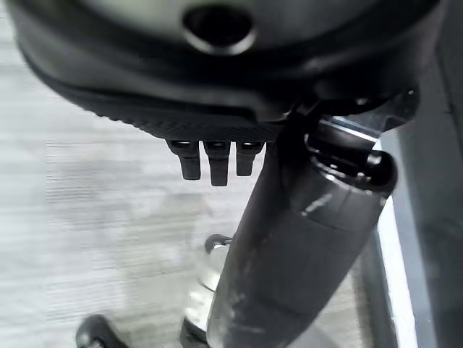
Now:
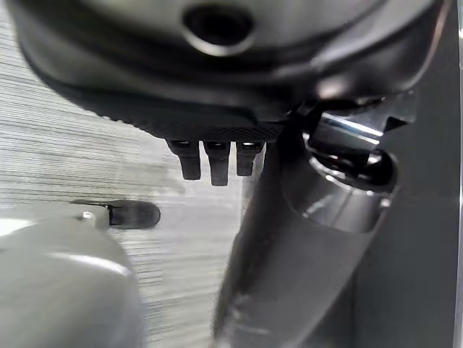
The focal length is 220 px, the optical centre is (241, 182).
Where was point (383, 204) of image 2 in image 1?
on the gripper
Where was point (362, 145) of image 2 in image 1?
on the gripper
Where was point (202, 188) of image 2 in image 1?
hidden
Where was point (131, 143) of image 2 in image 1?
hidden
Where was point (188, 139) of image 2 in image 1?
on the gripper
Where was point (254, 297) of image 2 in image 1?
moved
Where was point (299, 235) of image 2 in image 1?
on the gripper
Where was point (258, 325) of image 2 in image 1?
moved
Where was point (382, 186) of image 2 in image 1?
on the gripper
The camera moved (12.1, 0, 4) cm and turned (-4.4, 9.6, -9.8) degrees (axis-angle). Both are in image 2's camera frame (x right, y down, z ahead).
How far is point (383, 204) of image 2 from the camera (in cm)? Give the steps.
Same point in image 1: it moves with the camera, so can't triangulate
Depth: about 6.0 cm
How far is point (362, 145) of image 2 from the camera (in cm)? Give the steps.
Same point in image 1: it moves with the camera, so can't triangulate
Depth: about 6.1 cm
